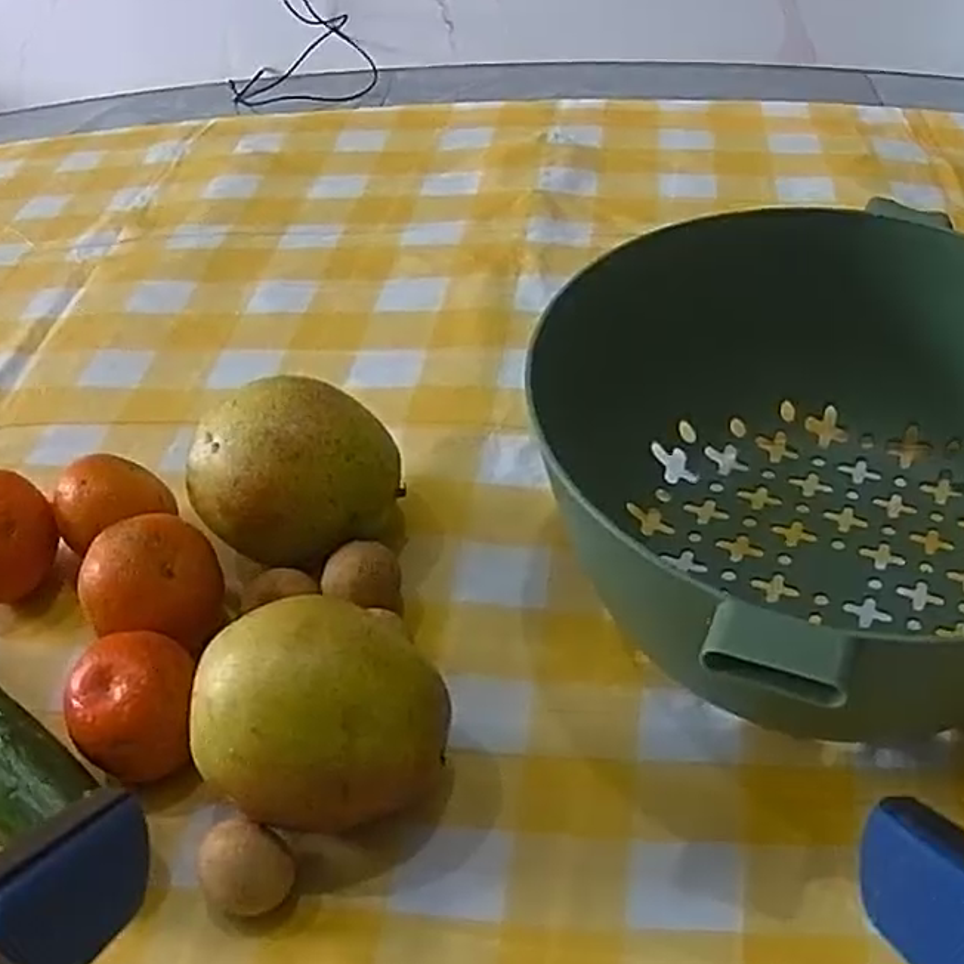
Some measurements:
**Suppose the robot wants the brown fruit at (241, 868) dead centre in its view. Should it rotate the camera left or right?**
left

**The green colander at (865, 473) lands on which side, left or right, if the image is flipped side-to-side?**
left

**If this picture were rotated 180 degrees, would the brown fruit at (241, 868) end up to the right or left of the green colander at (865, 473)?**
right

